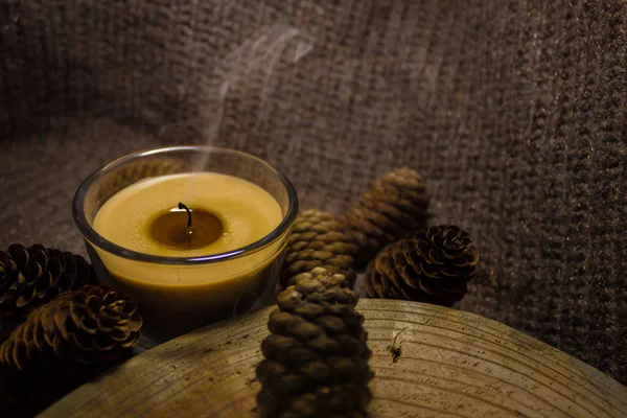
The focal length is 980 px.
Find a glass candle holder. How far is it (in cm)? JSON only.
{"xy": [188, 272], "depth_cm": 32.1}
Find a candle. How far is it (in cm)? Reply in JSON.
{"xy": [189, 235], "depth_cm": 34.6}
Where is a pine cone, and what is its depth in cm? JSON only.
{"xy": [424, 268], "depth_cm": 33.8}
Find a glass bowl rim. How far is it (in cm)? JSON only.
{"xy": [179, 260], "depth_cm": 31.6}
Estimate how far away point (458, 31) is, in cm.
42.7
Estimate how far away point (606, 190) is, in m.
0.338
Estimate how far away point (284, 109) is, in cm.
45.0
